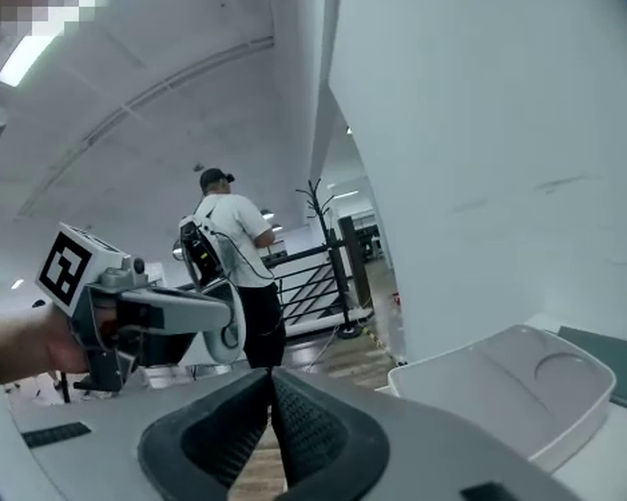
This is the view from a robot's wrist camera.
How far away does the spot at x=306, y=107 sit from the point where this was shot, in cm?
approximately 185.0 cm
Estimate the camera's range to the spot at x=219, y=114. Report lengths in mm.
approximately 2810 mm
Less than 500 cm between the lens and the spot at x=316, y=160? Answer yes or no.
yes
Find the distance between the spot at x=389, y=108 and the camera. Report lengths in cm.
approximately 81.4 cm
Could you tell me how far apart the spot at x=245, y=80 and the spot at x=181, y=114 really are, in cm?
approximately 111.4 cm
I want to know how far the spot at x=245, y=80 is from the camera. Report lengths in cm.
approximately 235.3 cm
